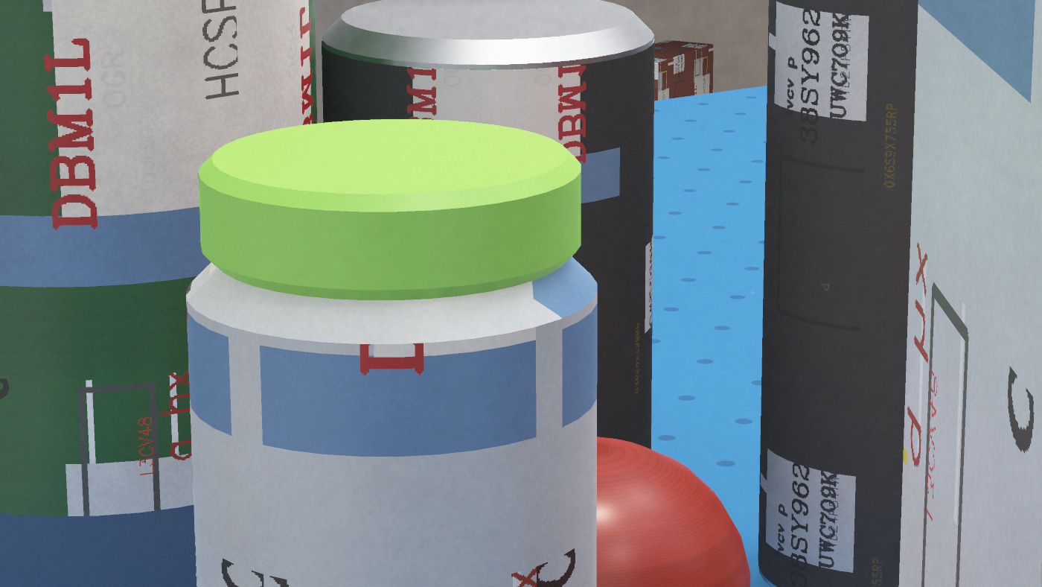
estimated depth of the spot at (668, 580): 47.8 cm
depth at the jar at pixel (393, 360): 38.0 cm
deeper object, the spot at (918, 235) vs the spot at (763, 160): the spot at (763, 160)
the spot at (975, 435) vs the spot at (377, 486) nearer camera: the spot at (975, 435)
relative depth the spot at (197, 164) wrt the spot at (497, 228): 11.8 cm
